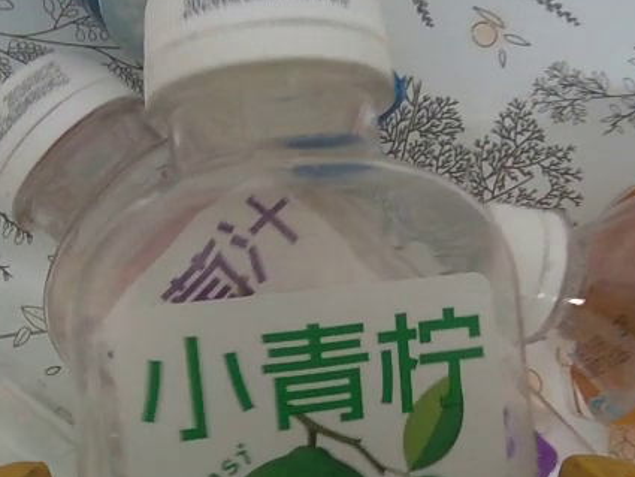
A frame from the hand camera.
Along the viewing direction, how far away is point x=35, y=283?
155 mm.
Along the viewing direction, how far away is point x=45, y=257?
156 mm.
Along the viewing direction, how far away is point x=541, y=38?
174 mm.
Along the viewing direction, how far away is point x=292, y=266?
78 mm.
Along the viewing direction, how far away is point x=178, y=38?
87 mm.
